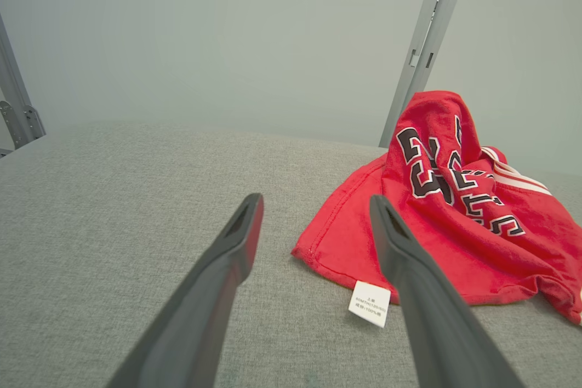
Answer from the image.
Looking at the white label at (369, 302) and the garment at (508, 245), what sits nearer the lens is the white label.
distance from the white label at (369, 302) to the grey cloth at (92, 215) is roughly 0.246 meters
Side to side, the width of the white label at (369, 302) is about 0.026 meters.
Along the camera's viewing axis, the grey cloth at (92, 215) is 0.234 meters out.
